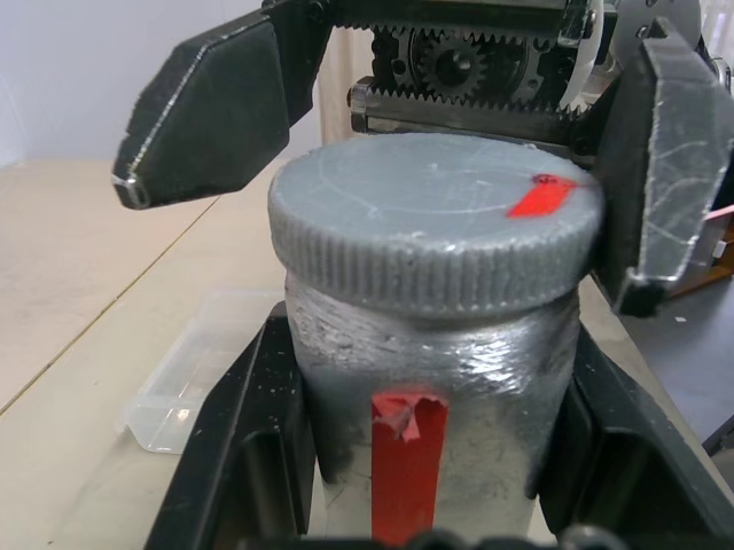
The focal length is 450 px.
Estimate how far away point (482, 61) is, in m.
0.103
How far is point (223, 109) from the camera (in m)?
0.075
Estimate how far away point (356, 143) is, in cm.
7.5
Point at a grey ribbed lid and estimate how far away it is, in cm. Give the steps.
Location: (388, 222)
Opposite edges: (270, 217), (597, 232)
Span in pixels = sqrt((597 - 270)**2 + (232 - 217)**2) = 327 px
Real span ~ 4.1 cm
Distance = focal length * real span / span in pixels = 450 * 4.1 / 327 = 5.6 cm
